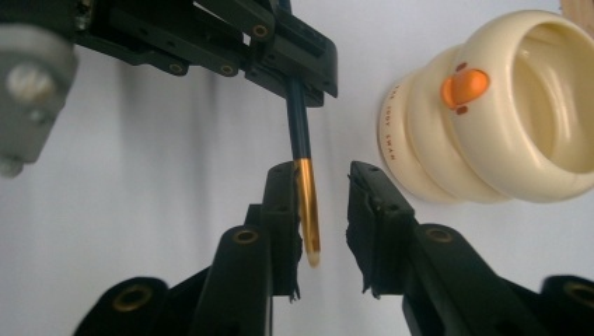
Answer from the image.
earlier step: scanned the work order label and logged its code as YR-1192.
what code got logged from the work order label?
the logged code was YR-1192.

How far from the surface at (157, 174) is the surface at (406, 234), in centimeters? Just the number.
15.0

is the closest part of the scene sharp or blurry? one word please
blurry

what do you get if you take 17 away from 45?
it's 28

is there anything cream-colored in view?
yes, there's something cream-colored in view.

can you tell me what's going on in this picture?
black robot grippers are around a dark, gold-tipped stick-like object, with a cream-colored ringed container off to the right on a pale surface.

